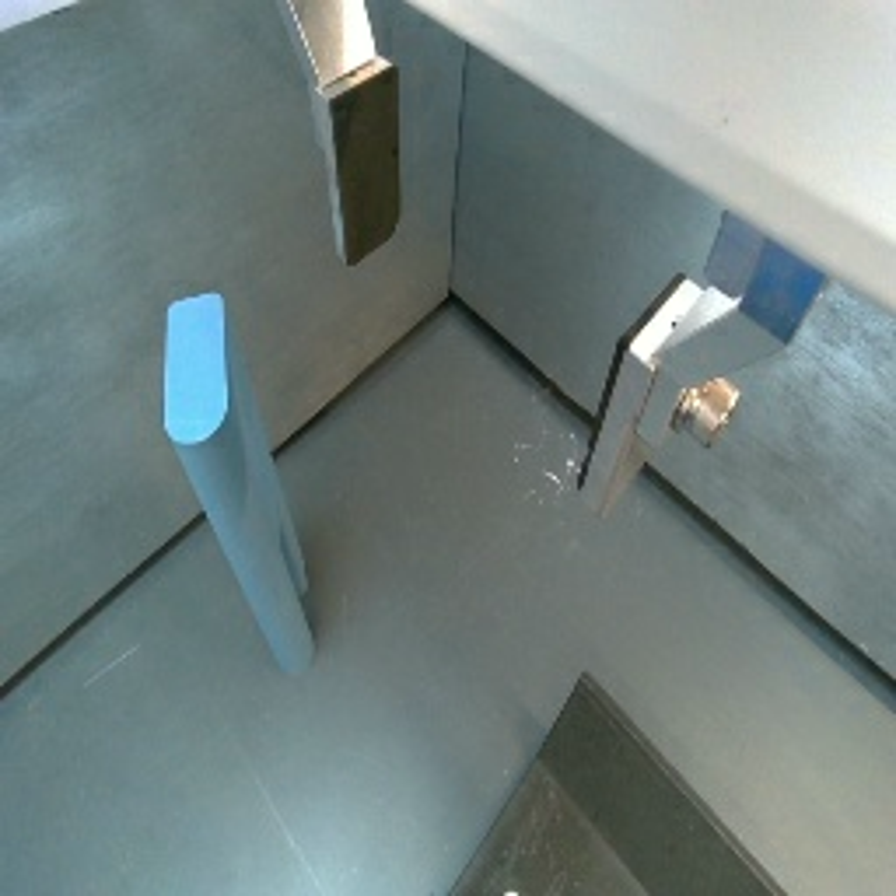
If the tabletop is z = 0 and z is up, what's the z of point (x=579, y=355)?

1.0 in

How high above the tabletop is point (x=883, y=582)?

1.2 in

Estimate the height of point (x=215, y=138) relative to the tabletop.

4.3 in

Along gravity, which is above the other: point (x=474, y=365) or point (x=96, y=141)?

point (x=96, y=141)

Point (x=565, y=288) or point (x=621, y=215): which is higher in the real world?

point (x=621, y=215)

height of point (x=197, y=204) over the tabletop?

3.7 in

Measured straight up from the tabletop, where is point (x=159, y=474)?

1.1 in

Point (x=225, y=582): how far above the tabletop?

0.0 in

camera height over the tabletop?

11.1 in

